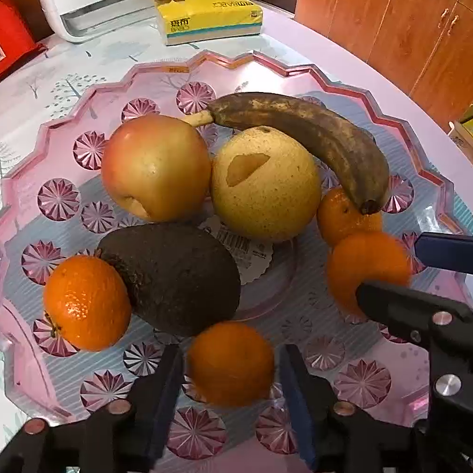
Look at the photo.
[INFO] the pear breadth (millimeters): 61
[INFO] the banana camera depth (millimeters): 149
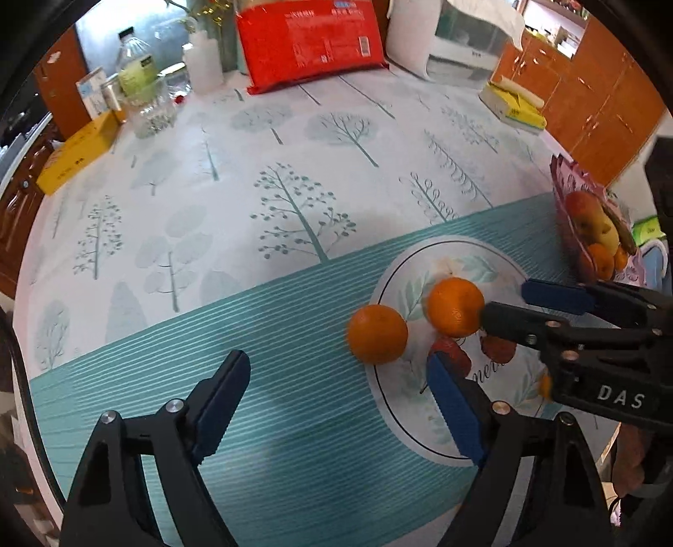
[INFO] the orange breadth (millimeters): 39
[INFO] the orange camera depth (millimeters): 149
